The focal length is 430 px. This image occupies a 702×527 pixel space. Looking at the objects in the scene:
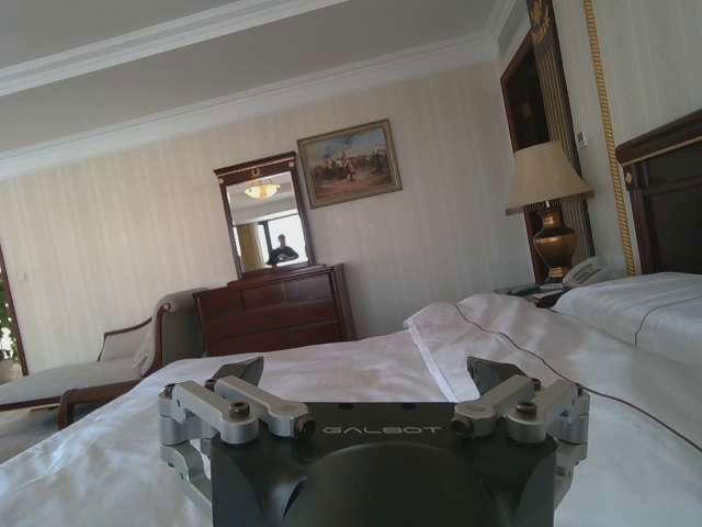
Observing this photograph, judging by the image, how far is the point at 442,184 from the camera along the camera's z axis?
3543mm

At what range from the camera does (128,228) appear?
392.5cm

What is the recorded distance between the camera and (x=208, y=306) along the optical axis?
336.8 cm

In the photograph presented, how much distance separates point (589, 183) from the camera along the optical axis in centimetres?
220.6

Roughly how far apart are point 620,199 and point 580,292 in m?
0.68

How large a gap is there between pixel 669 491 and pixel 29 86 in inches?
148.17

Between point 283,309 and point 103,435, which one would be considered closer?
point 103,435

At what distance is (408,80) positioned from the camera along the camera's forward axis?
3.53 metres

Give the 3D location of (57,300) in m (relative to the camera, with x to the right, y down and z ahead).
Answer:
(-2.741, 0.325, 4.058)

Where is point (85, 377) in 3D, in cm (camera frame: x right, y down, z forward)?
(-206.5, 88.2, 338.1)

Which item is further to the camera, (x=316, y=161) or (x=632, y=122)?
(x=316, y=161)

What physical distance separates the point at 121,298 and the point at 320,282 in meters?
2.05

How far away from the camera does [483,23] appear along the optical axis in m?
3.25

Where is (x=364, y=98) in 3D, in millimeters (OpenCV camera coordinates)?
(165, -1406, 3580)

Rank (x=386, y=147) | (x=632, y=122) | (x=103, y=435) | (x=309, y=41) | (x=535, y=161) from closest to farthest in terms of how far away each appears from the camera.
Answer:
1. (x=103, y=435)
2. (x=632, y=122)
3. (x=535, y=161)
4. (x=309, y=41)
5. (x=386, y=147)

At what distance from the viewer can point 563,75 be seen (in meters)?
2.28

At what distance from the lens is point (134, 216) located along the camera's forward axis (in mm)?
3910

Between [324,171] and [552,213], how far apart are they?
77.81 inches

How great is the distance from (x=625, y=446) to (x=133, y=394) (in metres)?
1.49

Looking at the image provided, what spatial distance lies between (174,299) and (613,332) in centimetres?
285.3

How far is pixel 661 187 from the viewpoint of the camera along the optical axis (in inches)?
60.89

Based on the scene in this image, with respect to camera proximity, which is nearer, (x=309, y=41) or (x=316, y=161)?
(x=309, y=41)

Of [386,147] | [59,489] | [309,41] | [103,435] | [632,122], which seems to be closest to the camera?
[59,489]
